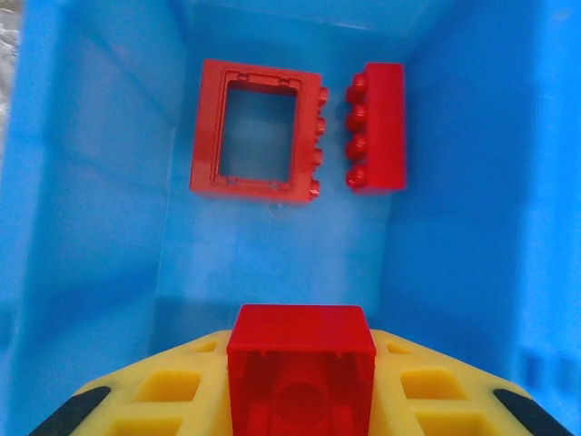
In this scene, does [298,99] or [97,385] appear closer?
[97,385]

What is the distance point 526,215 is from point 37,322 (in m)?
0.14

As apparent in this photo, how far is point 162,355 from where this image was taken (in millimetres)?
76

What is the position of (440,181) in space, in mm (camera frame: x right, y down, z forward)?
(63, -16, 153)

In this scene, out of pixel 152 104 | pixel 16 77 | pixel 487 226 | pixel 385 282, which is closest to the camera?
pixel 16 77

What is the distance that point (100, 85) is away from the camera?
0.11m

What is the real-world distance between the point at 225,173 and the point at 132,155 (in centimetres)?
6.4

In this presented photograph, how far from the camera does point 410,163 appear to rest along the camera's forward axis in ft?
0.60

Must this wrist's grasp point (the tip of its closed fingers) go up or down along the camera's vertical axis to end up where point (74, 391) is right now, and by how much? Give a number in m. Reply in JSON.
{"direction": "down", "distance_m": 0.022}

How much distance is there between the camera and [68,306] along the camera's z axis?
108mm

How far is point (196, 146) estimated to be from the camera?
0.559 ft

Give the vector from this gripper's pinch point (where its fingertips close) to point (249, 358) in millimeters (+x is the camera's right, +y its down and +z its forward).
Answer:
(-11, -6, -20)

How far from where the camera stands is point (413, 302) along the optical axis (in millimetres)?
165

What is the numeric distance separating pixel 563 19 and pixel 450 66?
51 mm

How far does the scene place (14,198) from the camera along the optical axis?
88 millimetres

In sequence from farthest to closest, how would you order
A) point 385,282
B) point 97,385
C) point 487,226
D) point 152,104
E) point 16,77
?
1. point 385,282
2. point 152,104
3. point 487,226
4. point 16,77
5. point 97,385

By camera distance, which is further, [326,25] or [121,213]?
[326,25]

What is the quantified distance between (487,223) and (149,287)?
0.15 metres

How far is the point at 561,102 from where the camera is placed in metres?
0.10

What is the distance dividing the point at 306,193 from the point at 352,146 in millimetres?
40

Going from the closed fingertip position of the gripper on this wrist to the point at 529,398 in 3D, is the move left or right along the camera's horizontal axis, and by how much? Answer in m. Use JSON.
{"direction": "right", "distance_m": 0.038}

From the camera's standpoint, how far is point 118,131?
12.7 centimetres

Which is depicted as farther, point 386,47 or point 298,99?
point 386,47

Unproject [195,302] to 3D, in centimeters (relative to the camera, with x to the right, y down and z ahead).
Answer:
(-5.5, 4.6, 19.7)

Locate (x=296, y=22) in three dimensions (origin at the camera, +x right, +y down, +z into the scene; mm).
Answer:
(1, -114, 206)

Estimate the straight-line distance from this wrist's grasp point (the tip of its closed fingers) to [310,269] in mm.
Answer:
111

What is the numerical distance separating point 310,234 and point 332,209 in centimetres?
2.0
